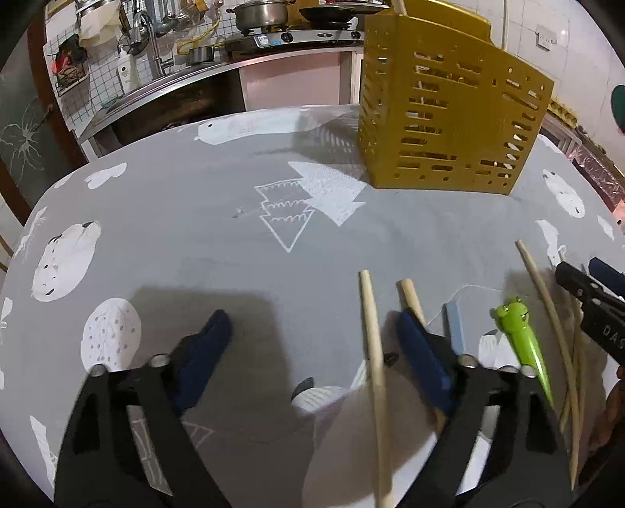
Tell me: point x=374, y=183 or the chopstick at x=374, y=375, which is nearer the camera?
Between the chopstick at x=374, y=375 and point x=374, y=183, the nearer to the camera turns out to be the chopstick at x=374, y=375.
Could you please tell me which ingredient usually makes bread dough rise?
Yeast.
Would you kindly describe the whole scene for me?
A robot's black gripper with blue pads reaches over a table covered by a grey cloth with white printed shapes. Several thin sticks and a bright green item lie on the cloth, near a yellow perforated container. Behind the table is a kitchen counter with a sink, a stove and cookware.
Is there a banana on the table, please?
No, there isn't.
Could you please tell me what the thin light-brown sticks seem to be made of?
They seem to be made of wood or bamboo.
